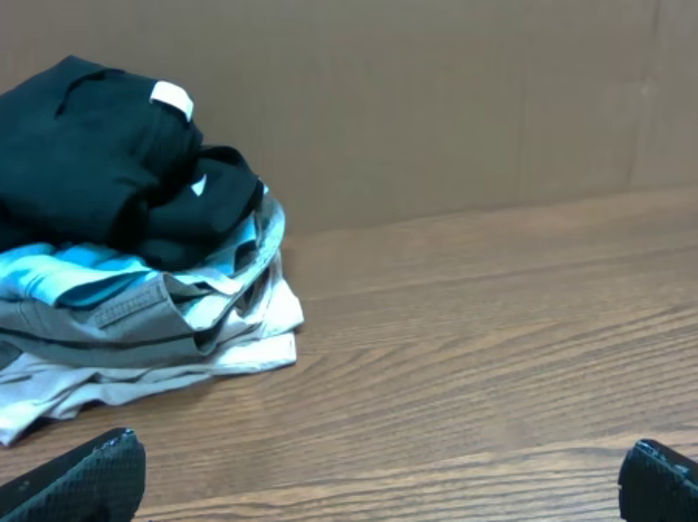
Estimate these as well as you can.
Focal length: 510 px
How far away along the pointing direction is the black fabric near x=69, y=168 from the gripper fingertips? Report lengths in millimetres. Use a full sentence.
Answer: The approach-axis offset between the TCP and the black fabric near x=69, y=168 is 253 millimetres.
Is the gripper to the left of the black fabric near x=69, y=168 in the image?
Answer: No.
